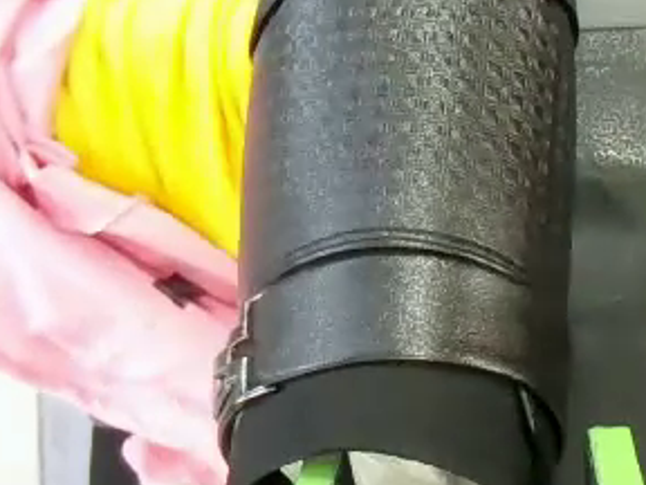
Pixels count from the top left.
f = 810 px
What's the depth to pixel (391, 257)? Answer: About 15.5 cm from the camera.
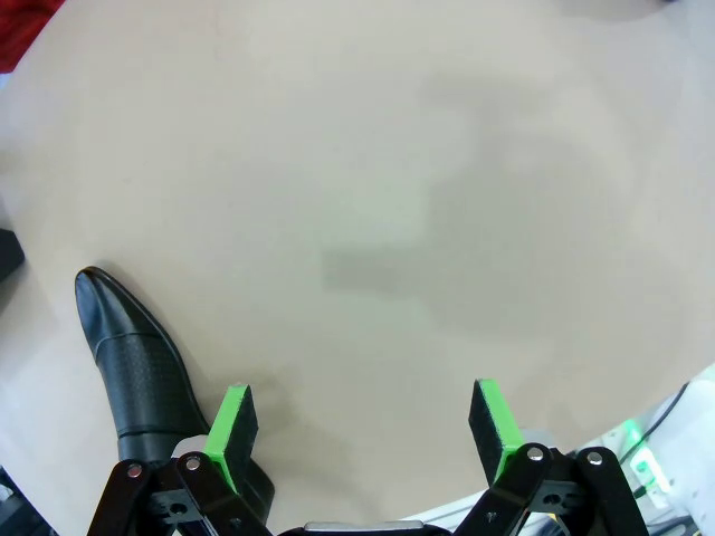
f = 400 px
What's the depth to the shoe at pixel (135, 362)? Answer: About 27.3 cm from the camera.
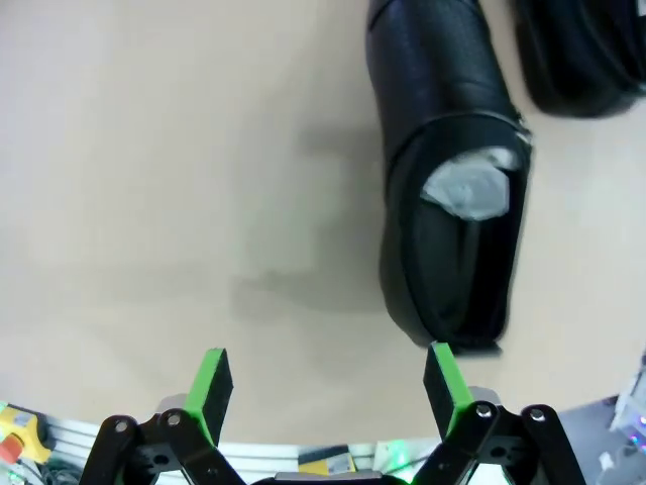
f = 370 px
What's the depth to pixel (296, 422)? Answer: About 27.9 cm from the camera.
